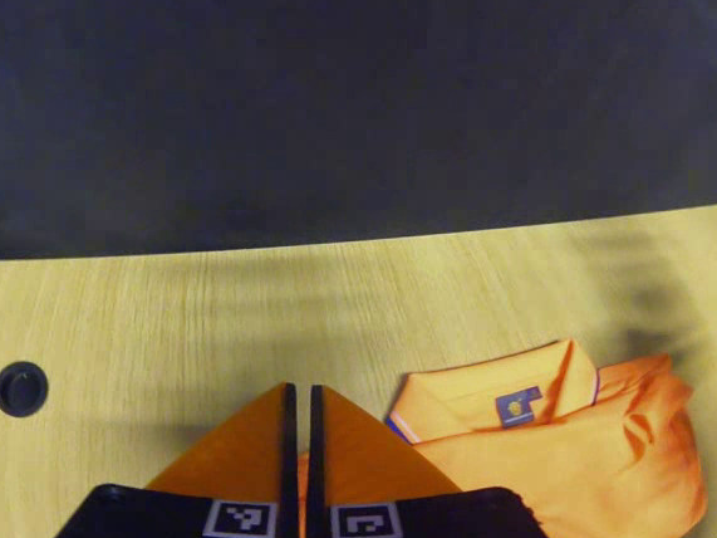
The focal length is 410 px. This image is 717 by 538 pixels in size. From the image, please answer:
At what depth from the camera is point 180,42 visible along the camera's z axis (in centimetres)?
15.8

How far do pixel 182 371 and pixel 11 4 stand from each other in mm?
298

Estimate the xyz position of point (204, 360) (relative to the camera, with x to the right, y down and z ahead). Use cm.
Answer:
(-11.5, 8.1, 28.4)

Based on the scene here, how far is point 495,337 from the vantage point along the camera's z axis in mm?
322

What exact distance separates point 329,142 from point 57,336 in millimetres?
288

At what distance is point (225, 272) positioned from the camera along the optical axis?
0.336m

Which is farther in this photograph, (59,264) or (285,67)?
(59,264)

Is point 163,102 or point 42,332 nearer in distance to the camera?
point 163,102

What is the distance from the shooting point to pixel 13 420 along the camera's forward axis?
0.693ft

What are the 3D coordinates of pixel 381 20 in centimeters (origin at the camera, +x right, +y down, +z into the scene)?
(1.6, -14.2, 16.9)

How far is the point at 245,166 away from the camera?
253 millimetres

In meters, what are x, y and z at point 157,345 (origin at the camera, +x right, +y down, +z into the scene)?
(-0.155, 0.072, 0.285)

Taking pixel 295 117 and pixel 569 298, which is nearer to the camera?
pixel 295 117

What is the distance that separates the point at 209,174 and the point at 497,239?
28.3cm

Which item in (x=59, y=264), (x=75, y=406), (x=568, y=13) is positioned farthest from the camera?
(x=59, y=264)

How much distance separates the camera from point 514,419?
270 millimetres

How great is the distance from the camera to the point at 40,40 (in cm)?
12.7

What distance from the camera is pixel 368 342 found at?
31.0cm

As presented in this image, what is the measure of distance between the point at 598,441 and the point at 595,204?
0.274 meters

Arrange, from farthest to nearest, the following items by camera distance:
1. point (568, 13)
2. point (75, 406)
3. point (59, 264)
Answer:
point (59, 264) > point (75, 406) > point (568, 13)

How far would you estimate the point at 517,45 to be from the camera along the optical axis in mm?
192

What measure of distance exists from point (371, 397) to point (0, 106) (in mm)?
337

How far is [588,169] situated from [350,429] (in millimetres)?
333
